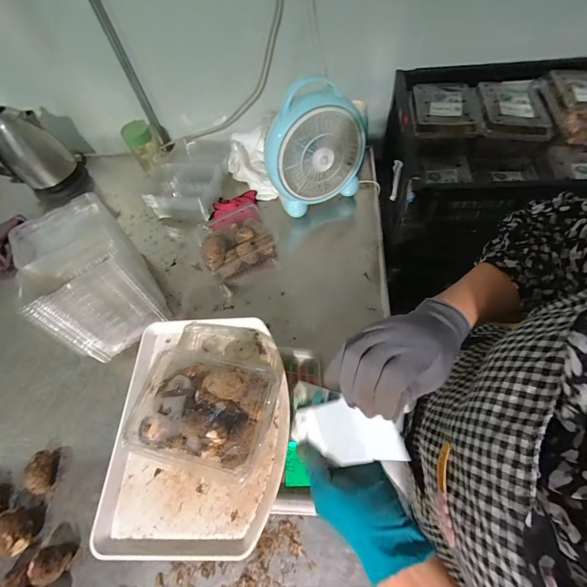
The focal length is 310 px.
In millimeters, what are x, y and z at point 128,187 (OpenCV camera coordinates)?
(-461, -295, 862)

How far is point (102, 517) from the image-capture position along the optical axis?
0.375 meters

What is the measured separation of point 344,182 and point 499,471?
63.5 centimetres

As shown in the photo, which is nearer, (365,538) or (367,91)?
(365,538)

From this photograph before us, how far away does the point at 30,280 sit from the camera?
53.2 cm

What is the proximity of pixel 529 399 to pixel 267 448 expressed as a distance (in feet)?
1.000

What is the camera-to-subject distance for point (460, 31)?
573 millimetres

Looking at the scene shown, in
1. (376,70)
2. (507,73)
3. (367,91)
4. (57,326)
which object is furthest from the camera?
(367,91)

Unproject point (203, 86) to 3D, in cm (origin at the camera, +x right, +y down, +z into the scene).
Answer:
(-21.9, -50.7, 75.6)

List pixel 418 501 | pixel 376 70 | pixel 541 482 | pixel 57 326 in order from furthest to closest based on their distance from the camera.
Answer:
pixel 376 70 → pixel 57 326 → pixel 418 501 → pixel 541 482

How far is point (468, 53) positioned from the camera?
0.662 metres

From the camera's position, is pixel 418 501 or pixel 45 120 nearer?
pixel 418 501

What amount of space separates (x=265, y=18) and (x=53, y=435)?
34.52 inches

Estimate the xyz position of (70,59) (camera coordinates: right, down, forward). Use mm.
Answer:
(-502, -527, 694)

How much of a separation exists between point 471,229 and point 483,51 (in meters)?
0.388

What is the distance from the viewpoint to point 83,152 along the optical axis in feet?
2.983

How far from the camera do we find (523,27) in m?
0.596

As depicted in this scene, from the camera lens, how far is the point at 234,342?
19.10 inches

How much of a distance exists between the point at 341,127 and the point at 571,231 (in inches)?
17.29

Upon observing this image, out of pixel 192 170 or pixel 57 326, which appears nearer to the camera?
pixel 57 326

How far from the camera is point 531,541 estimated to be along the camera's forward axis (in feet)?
0.580

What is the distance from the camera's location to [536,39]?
642 mm

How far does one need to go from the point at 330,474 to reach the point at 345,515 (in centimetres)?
3.7
